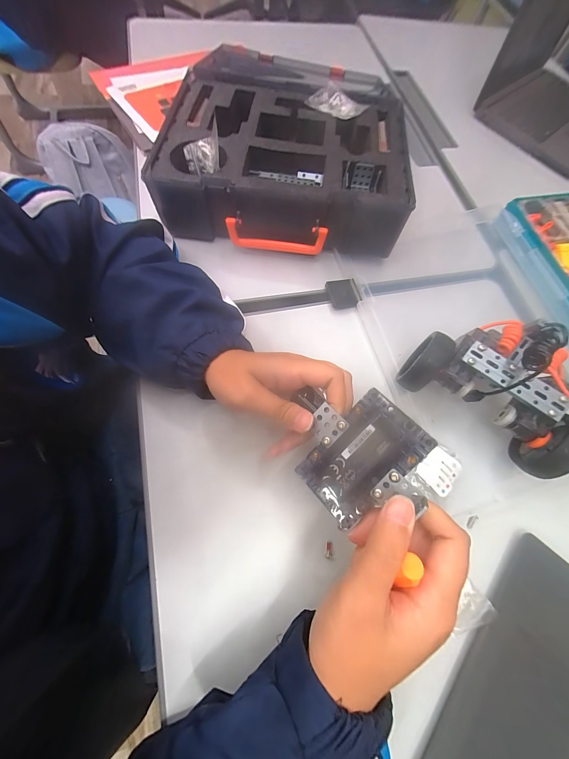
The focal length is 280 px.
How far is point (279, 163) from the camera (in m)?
0.34
